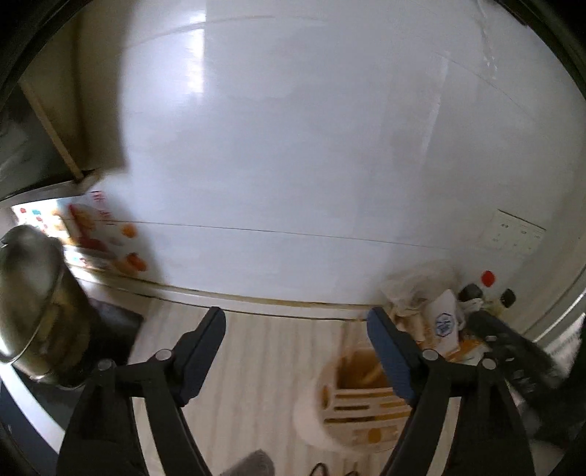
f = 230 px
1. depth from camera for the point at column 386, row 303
About 46.0 cm from the camera.
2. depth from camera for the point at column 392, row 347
About 8.3 cm from the camera.
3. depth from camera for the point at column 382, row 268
About 38.4 cm from the camera.
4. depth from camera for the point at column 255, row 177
About 27.5 cm from the camera.
